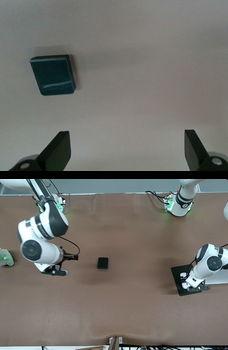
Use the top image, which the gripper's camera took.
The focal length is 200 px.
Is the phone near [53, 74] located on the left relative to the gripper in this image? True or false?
true

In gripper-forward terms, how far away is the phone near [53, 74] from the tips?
21.8 centimeters

